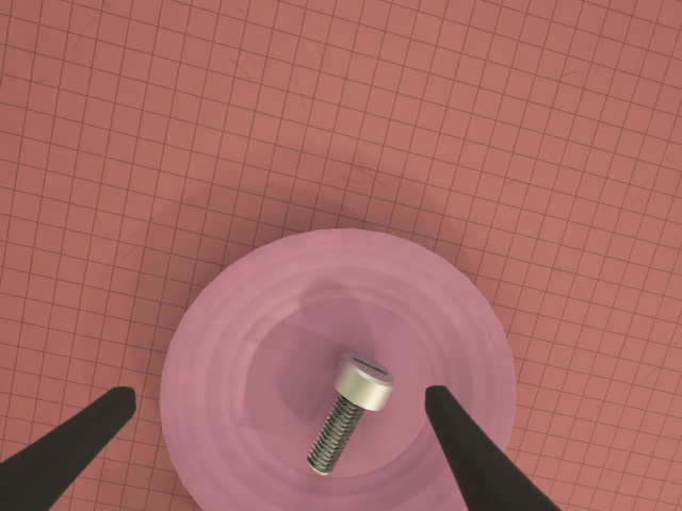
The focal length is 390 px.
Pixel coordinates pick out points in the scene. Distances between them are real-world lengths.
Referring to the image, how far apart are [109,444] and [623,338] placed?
0.993ft

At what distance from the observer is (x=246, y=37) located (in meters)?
0.20

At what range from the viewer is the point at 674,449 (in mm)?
239

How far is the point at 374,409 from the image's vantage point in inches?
7.54

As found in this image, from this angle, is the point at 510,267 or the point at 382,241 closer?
the point at 382,241

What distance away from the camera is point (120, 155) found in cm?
20.1

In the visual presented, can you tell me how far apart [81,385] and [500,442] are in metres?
0.23

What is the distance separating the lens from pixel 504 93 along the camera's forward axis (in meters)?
0.21

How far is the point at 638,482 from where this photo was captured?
24.1cm

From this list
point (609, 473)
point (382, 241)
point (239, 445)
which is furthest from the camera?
point (609, 473)

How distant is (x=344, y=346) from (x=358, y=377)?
0.097 ft

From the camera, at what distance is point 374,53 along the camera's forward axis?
20.1 cm

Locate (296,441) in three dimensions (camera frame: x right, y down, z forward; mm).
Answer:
(-25, 106, 222)

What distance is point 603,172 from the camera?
0.21 meters

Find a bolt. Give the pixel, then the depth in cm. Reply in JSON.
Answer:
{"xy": [358, 390], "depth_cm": 18.8}

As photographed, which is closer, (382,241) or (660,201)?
(382,241)

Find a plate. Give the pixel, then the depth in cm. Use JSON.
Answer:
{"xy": [288, 355], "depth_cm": 21.5}

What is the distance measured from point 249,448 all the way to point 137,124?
0.18 meters

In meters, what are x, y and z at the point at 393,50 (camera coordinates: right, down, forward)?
(0.027, -0.106, 0.201)
